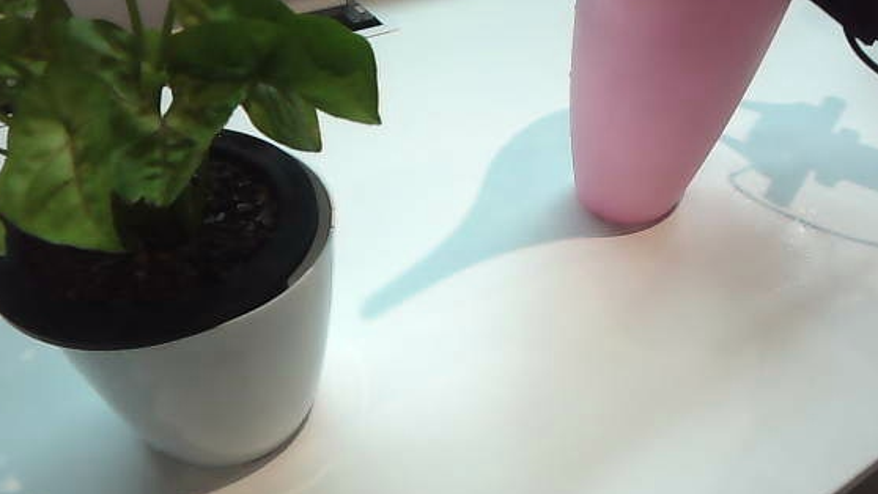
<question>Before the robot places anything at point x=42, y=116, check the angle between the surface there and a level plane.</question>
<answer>28 deg</answer>
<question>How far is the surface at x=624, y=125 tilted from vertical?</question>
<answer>13 deg</answer>
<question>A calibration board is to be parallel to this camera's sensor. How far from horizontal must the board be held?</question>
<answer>48 deg</answer>
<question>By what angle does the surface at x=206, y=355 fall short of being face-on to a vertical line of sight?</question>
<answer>80 deg</answer>
